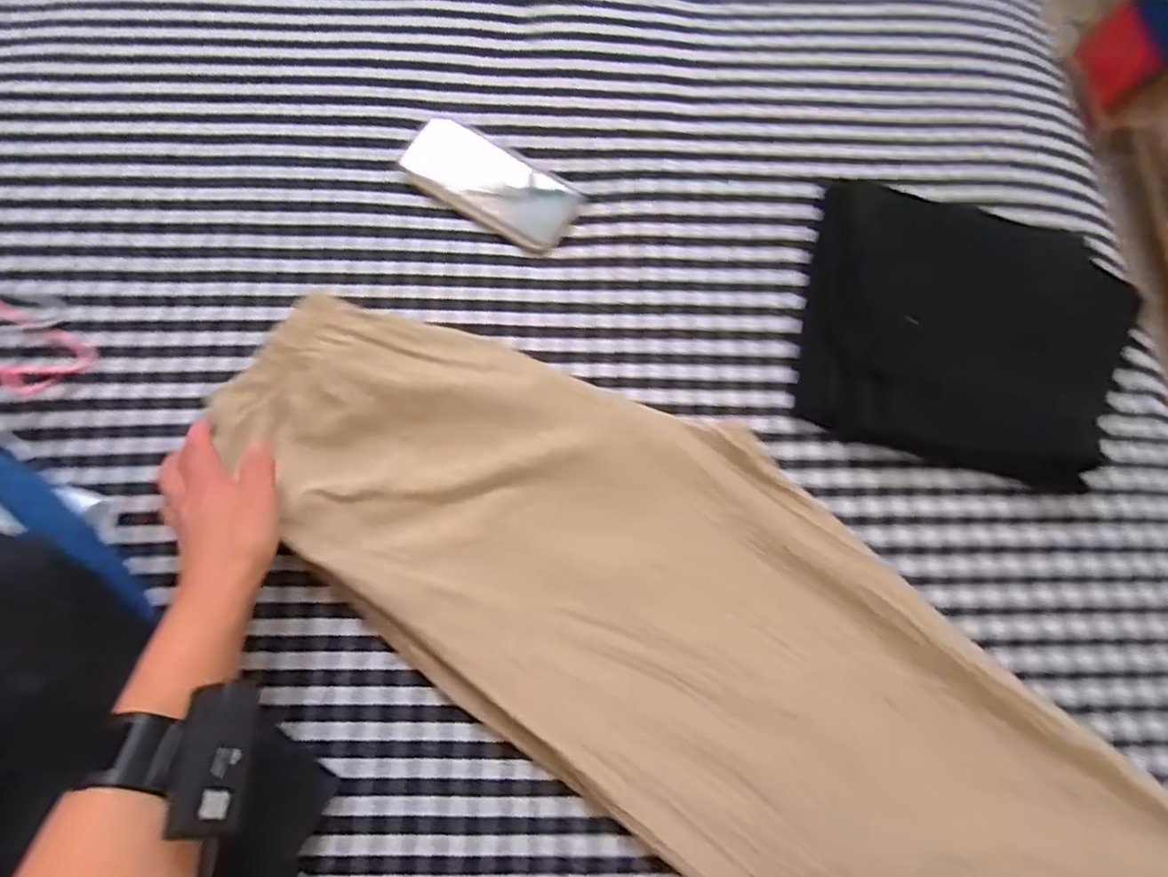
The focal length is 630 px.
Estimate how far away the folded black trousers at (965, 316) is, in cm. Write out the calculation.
Opposite edges: (805, 287), (1121, 362)
Real span parallel to the image plane ~ 29.1 cm
Span in the image = sqrt((1121 - 805)**2 + (362 - 287)**2) = 325 px
Distance = focal length * real span / span in the image = 630 * 29.1 / 325 = 56.4 cm
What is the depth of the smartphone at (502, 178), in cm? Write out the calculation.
Opposite edges: (412, 139), (568, 229)
Real span parallel to the image plane ~ 17.4 cm
Span in the image = sqrt((568 - 412)**2 + (229 - 139)**2) = 180 px
Distance = focal length * real span / span in the image = 630 * 17.4 / 180 = 60.9 cm
